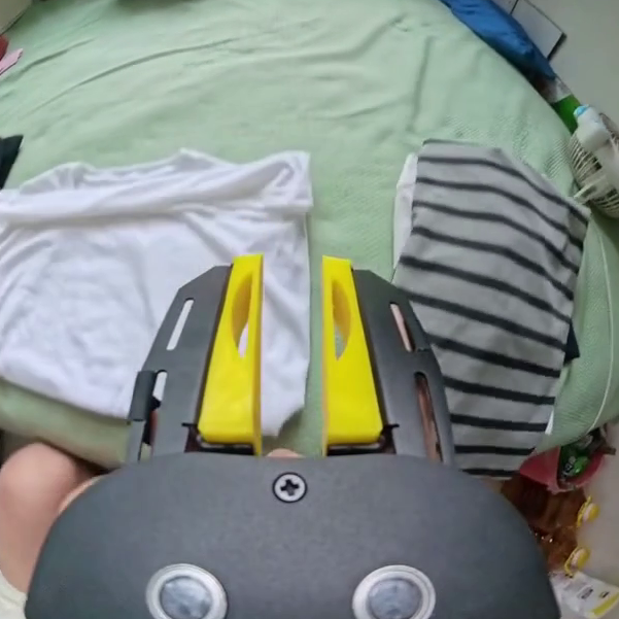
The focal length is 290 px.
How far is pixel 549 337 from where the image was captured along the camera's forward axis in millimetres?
286

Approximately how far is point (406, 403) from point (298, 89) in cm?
54.7

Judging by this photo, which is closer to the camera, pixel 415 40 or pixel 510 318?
pixel 510 318

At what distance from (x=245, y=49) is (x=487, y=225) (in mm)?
609

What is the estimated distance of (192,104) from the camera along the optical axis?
1.298 feet

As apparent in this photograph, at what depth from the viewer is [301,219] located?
35.4cm

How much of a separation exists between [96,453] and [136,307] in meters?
0.21

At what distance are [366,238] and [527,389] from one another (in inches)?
11.16

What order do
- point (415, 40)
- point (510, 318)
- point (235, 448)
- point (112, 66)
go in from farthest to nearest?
1. point (415, 40)
2. point (112, 66)
3. point (510, 318)
4. point (235, 448)

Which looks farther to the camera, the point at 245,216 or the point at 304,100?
the point at 304,100

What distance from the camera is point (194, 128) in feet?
1.26

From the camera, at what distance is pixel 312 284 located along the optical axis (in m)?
0.34

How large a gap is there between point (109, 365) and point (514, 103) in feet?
3.20

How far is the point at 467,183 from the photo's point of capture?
29.5 centimetres

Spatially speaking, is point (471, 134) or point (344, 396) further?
point (471, 134)

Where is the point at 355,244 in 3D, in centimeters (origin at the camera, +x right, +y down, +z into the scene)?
(5.9, -8.1, 35.4)

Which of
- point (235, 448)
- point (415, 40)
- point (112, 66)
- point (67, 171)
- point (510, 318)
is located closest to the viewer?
point (235, 448)

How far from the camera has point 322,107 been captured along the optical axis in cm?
41.0

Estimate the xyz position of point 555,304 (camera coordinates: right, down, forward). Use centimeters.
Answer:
(32.0, 0.5, 29.6)

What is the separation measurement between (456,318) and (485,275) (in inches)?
2.22

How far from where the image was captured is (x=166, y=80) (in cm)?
41.0

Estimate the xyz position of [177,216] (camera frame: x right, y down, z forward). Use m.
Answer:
(-0.178, -0.121, 0.348)

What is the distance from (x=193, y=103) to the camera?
396mm
